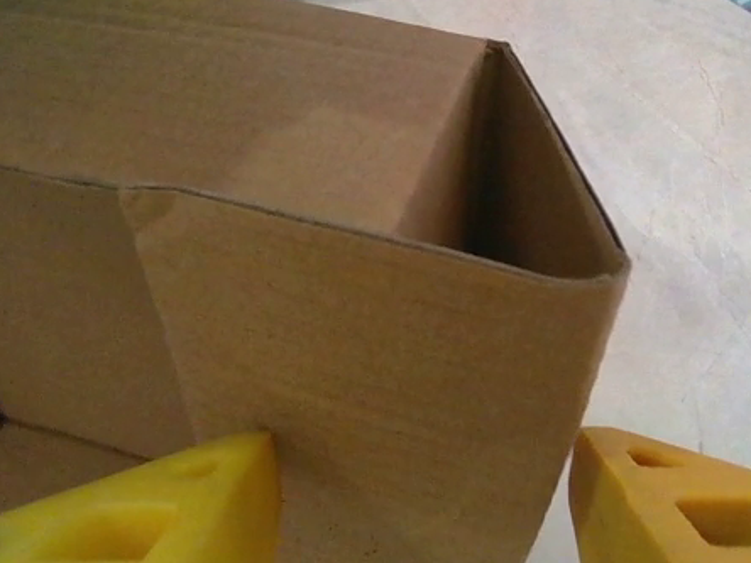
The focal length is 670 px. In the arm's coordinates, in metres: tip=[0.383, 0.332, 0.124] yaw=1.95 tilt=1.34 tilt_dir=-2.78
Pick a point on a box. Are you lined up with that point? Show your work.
Box: pixel (225, 210)
Going straight down, the gripper lands at: (425, 467)
Error right in the picture ≈ -0.023 m
Error up in the picture ≈ 0.004 m
Picture right, in the arm's axes = (cos(yaw), sin(yaw)) = (cos(1.95), sin(1.95)) = (-0.370, 0.929)
Picture up, in the arm's axes = (-sin(yaw), cos(yaw)) = (-0.929, -0.370)
Move = error right × picture right + error up × picture up = -0.023 × (-0.370, 0.929) + 0.004 × (-0.929, -0.370) = (0.005, -0.023) m
New position = tip + move = (0.383, 0.332) + (0.005, -0.023) = (0.388, 0.309) m
Distance to move = √(0.005² + (-0.023)²) = 0.024 m
Lined up (within 0.02 m)? 0.024 ≥ 0.02, so no
